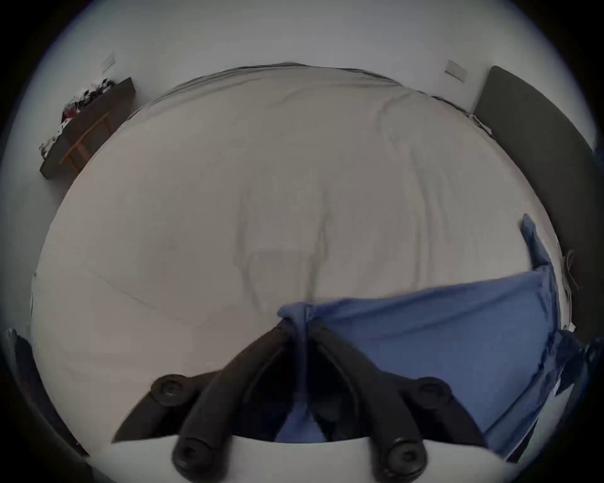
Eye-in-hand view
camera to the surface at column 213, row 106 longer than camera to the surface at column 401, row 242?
yes
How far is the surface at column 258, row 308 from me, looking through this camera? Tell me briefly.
It's roughly 11.7 cm from the lens.
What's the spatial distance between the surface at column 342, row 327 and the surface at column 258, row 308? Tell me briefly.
Close to 6.2 cm.
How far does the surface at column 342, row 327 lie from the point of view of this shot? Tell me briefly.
12.0 cm or so.
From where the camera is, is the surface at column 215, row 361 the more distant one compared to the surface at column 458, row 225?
no
